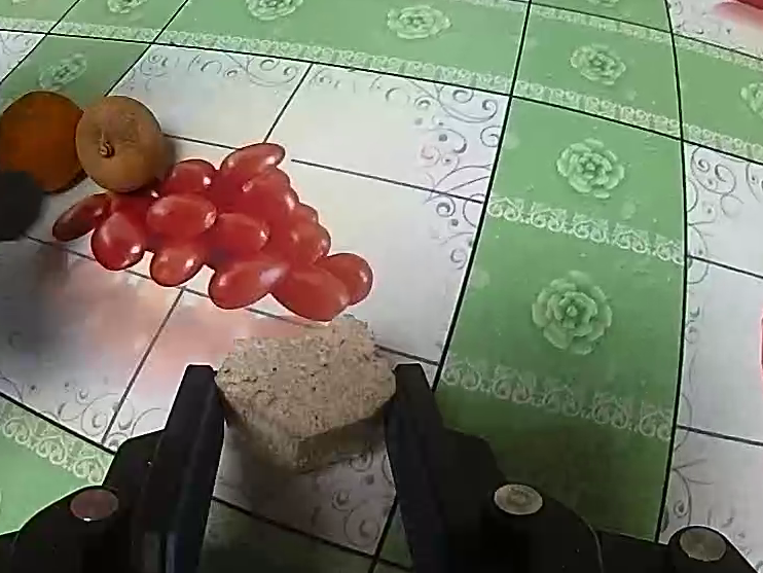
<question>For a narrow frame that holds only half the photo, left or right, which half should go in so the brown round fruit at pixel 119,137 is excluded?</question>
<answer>right</answer>
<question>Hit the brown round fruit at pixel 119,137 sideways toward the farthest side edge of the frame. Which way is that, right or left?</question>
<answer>right</answer>
